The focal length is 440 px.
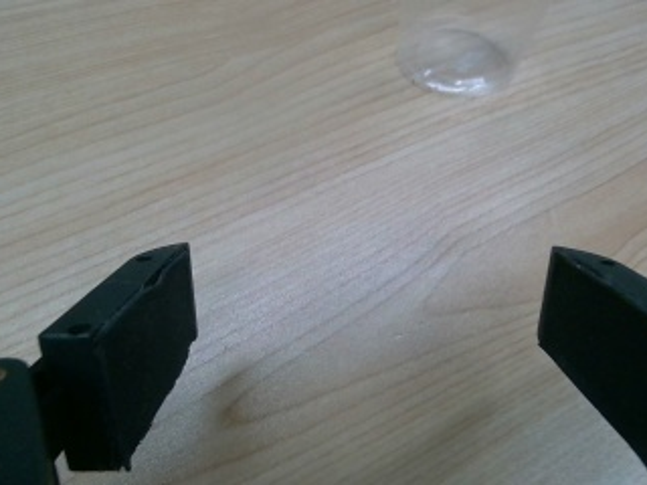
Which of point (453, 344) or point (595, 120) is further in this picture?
point (595, 120)

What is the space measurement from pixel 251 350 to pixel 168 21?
0.520 feet

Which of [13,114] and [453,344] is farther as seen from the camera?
[13,114]

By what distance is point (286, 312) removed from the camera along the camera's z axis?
121 millimetres

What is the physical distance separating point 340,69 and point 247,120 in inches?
1.79

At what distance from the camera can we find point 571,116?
0.163m

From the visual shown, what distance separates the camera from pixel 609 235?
134mm

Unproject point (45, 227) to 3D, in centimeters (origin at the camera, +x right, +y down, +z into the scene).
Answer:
(-8.6, -0.5, 13.6)

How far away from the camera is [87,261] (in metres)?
0.129

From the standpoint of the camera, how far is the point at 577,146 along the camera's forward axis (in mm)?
155

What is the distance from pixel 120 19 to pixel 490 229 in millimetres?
182

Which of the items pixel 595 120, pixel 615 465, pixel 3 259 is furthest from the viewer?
pixel 595 120

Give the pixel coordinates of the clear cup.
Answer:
[455,63]

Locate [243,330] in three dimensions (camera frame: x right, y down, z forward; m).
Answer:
(-0.021, 0.024, 0.118)

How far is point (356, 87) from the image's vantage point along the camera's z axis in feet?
0.561

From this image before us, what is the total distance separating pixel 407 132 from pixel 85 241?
113 mm

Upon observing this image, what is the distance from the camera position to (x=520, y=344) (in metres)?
0.116

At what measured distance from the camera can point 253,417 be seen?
0.349ft
